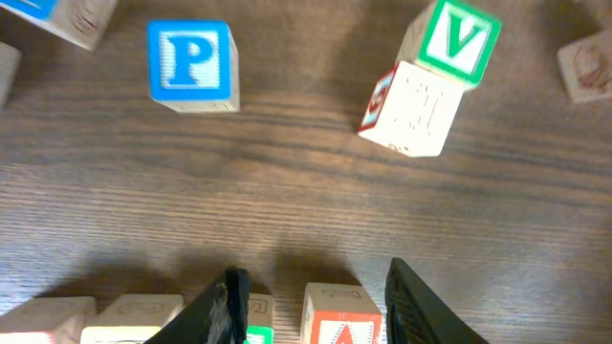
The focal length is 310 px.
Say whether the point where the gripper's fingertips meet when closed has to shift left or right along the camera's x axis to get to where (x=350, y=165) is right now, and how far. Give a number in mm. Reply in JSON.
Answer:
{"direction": "right", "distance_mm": 23}

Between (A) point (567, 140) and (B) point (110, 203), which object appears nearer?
(B) point (110, 203)

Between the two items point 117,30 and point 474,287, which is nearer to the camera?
point 117,30

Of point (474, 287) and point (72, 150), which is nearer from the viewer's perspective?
point (72, 150)

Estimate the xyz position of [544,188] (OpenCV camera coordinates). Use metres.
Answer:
(0.130, 0.009, 0.168)

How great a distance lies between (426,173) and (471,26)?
70mm

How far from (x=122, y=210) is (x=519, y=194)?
205mm

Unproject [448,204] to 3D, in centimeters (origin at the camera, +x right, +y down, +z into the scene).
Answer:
(7.5, 1.7, 16.3)

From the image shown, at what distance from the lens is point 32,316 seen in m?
0.13

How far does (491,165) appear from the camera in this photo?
16.5cm

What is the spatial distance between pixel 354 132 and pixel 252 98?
53 millimetres

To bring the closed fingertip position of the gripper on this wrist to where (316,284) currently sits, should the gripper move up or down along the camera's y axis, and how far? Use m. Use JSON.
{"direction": "down", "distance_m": 0.023}

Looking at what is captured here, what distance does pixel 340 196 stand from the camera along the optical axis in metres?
0.16

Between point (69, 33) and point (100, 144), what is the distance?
4.8 centimetres

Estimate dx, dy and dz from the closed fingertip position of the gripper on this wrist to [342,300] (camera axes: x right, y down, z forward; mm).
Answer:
(17, 24, 45)

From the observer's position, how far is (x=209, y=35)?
0.394ft

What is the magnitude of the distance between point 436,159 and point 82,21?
17.6 centimetres

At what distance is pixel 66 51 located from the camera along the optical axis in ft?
0.47

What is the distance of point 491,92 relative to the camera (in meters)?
0.16

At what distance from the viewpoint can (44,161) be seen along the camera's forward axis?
144 millimetres

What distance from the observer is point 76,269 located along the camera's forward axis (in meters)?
0.15

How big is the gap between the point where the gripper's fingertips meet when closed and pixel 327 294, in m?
0.06

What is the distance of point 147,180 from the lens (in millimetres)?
149

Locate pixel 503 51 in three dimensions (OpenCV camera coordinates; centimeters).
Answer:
(10.5, -6.5, 16.4)
